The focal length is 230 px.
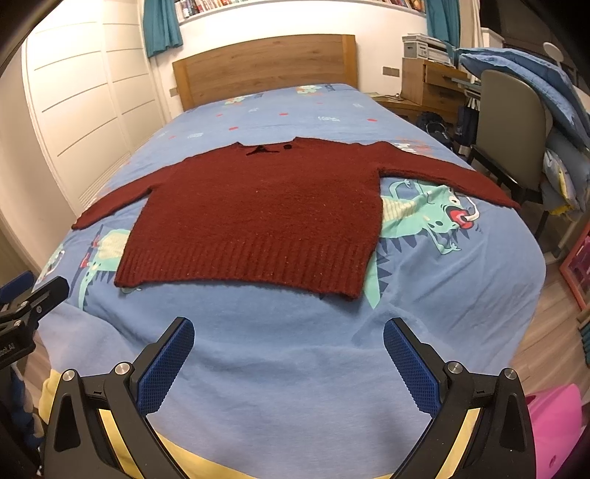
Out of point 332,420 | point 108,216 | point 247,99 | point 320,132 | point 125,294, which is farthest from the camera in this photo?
point 247,99

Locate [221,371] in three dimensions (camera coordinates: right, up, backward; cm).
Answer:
(-7.6, -13.0, -21.3)

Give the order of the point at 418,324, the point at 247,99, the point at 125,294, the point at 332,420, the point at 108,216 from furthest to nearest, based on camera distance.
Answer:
the point at 247,99 > the point at 108,216 > the point at 125,294 > the point at 418,324 > the point at 332,420

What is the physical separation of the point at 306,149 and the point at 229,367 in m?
0.486

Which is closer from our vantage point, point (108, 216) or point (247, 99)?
point (108, 216)

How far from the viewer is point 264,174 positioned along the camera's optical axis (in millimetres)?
435

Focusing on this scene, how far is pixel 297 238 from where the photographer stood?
31.0 cm

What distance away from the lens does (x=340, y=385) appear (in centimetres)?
18.8

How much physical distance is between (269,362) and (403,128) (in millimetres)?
897

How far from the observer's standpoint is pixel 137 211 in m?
0.438

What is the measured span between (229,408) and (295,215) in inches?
10.87

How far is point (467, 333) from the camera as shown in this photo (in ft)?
0.639

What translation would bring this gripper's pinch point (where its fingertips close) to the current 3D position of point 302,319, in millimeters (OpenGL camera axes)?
(12, -38, -113)

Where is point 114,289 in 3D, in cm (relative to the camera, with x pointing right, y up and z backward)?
(-30.5, -6.5, -29.7)

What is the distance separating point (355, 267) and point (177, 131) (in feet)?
4.008

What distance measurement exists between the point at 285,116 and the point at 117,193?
0.730 metres

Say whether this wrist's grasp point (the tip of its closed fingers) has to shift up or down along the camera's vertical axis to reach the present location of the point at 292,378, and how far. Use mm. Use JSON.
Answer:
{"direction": "down", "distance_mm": 90}

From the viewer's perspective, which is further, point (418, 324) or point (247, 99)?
point (247, 99)

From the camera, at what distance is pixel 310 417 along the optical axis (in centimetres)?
17.0

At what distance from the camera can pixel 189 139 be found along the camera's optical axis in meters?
0.801

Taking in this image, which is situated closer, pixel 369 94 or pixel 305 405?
pixel 305 405

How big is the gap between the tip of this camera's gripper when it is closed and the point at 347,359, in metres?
0.119

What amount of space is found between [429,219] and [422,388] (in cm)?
32.1

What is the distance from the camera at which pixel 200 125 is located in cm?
95.8

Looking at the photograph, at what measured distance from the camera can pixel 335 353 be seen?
0.212 m

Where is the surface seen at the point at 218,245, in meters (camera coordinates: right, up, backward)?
(-0.109, 0.011, -0.326)

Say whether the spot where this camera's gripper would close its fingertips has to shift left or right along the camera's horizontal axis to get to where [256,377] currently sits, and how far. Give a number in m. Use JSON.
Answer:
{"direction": "left", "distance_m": 0.037}
